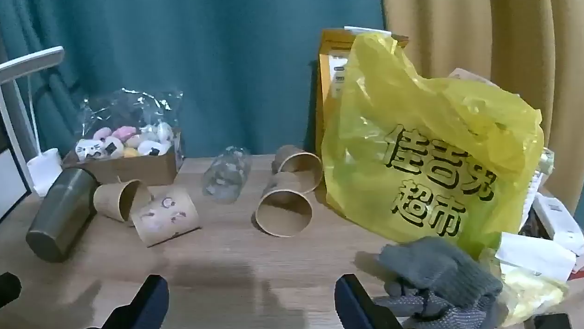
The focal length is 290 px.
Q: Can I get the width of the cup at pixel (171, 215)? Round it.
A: Approximately 6 cm
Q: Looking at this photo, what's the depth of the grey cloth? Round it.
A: Approximately 22 cm
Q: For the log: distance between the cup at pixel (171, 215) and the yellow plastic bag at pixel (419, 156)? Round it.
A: Approximately 34 cm
